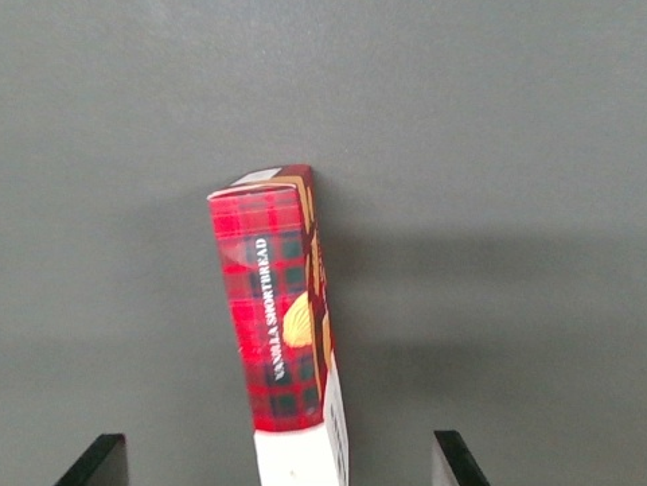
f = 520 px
[request] Could you figure out which of the point at <271, 88> and the box at <280, 369> is farther away?
[reply] the point at <271, 88>
[request] How far are the point at <409, 263> and the box at <280, 369> from each other?
[reply] ~5.2 inches
[request] Work out how far the point at <573, 339> is from the camera's viewpoint.
[reply] ~13.7 inches
[request] How far does the camera sit from the point at <409, 263>?
[reply] ~13.4 inches
